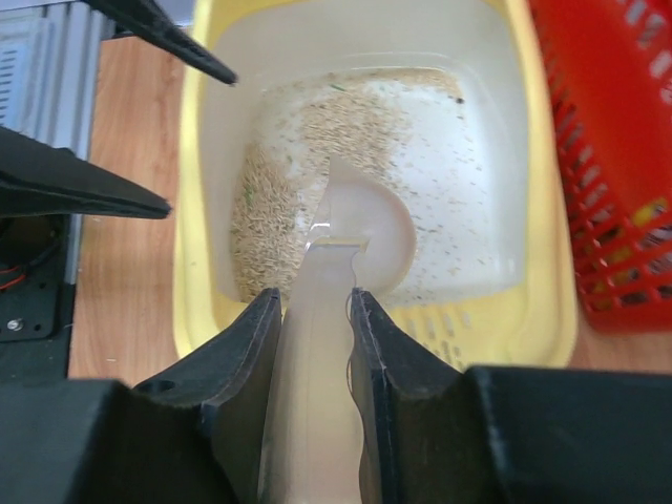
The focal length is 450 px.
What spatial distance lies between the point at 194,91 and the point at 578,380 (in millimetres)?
317

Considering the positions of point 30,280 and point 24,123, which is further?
point 24,123

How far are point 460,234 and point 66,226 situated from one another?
38.3 cm

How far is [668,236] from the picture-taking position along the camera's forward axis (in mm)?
252

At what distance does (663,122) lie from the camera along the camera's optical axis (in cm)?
23.5

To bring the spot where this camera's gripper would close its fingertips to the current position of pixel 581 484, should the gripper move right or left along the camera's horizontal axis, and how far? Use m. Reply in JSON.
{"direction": "right", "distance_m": 0.025}

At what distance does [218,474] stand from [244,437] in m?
0.02

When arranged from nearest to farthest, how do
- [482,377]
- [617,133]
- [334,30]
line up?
[482,377]
[617,133]
[334,30]

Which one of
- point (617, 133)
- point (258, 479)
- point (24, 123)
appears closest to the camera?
point (258, 479)

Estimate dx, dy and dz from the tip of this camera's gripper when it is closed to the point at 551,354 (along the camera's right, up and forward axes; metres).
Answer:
(0.144, -0.048, 0.142)

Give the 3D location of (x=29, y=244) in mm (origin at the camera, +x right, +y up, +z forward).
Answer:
(-281, 7, 397)

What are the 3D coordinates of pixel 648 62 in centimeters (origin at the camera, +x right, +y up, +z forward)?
(15.9, 9.7, 23.5)

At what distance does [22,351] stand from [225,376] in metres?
0.43

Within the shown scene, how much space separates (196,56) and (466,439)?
146mm

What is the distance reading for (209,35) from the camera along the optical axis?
0.33m

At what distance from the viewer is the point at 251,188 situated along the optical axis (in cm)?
43.6

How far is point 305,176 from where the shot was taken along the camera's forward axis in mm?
437

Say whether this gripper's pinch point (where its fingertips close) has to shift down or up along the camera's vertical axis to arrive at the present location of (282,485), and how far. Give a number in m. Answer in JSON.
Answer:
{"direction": "down", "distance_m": 0.034}

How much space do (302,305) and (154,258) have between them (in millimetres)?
328

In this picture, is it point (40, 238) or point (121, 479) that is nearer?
point (121, 479)

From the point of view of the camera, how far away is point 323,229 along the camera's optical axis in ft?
0.60

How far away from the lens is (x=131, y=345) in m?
0.40

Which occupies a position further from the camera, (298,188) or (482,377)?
(298,188)

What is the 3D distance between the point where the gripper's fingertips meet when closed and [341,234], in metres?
0.04

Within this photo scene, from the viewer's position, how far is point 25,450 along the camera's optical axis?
1.19 inches

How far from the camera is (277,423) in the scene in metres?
0.11

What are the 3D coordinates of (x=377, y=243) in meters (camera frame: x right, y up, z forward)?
(0.016, 0.004, 0.182)
